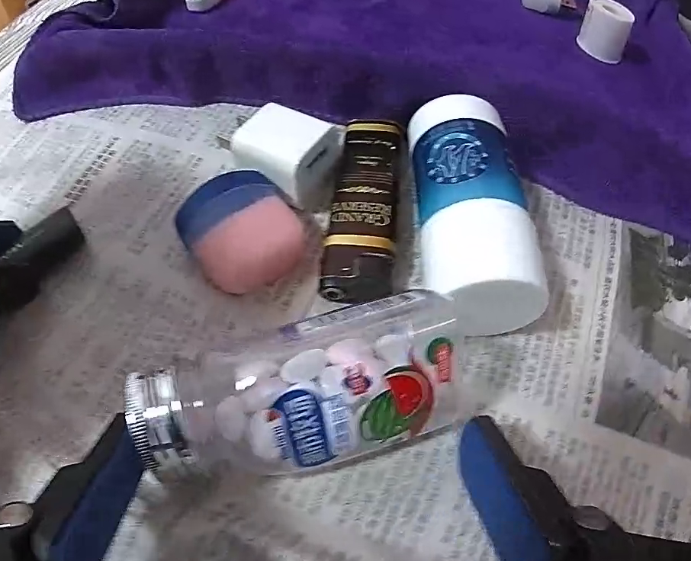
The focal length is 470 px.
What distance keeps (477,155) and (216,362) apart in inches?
3.73

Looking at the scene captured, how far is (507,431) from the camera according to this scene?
0.411 ft

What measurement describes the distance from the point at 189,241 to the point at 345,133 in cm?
8.1

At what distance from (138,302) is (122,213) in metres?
0.044

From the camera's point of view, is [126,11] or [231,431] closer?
[231,431]

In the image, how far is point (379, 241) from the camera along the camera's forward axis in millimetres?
146

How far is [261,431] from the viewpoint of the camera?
97mm

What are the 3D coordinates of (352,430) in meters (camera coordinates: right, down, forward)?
(0.002, 0.033, 0.101)

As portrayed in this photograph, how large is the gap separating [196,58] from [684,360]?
226 mm

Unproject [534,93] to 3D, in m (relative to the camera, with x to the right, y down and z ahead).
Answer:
(0.068, -0.066, 0.148)

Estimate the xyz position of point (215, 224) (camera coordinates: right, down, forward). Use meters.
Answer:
(-0.040, -0.018, 0.141)

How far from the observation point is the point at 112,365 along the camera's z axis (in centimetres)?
13.3

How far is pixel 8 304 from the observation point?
0.138m

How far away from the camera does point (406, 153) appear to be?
17.9 cm

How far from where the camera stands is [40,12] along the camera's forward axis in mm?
290

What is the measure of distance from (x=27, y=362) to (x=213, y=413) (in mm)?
87

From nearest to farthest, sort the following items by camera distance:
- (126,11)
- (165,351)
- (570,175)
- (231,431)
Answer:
1. (231,431)
2. (165,351)
3. (570,175)
4. (126,11)

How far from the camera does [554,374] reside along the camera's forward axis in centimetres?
13.5

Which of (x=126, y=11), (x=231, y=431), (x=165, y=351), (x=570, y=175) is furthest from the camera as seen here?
(x=126, y=11)

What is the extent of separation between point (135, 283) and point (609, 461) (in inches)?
6.53

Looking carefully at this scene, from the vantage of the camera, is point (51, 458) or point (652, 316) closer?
point (51, 458)

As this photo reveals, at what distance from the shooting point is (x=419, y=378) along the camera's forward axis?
0.343 feet
